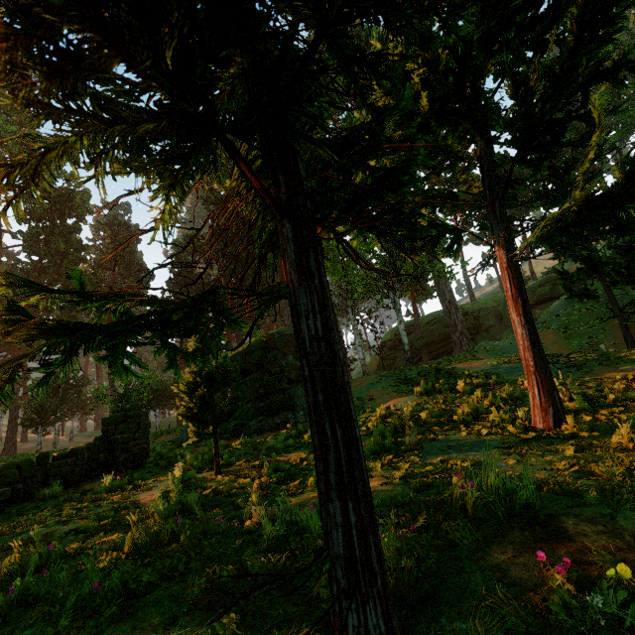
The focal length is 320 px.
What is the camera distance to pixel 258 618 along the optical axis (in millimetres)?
1928

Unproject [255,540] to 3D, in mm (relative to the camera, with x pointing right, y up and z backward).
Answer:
(-614, -2205, -3143)

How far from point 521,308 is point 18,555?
31.4 feet

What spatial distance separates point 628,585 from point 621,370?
42.6ft

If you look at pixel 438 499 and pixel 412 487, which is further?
pixel 412 487

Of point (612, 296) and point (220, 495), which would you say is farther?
point (612, 296)

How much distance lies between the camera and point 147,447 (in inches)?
439

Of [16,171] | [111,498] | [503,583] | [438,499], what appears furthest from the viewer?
[111,498]

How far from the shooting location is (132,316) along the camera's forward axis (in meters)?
1.62

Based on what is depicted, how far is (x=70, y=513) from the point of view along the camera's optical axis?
20.1ft

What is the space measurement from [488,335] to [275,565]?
141 feet

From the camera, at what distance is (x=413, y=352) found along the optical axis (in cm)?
4209

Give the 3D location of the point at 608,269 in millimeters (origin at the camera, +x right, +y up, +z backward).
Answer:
(16968, 2804, -18500)

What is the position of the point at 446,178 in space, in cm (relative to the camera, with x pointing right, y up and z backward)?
(1998, 2151, -4900)

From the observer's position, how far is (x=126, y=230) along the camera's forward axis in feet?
149

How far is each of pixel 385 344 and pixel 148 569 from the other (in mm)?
45920

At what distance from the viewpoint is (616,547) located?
2127 mm

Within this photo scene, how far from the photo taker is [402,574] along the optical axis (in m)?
1.86

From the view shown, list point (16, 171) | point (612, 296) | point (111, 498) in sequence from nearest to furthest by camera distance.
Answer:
point (16, 171) → point (111, 498) → point (612, 296)

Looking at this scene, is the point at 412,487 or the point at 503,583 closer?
the point at 503,583

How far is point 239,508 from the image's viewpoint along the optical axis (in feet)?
16.3

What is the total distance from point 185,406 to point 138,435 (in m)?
4.16

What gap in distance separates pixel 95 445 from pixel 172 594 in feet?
32.9
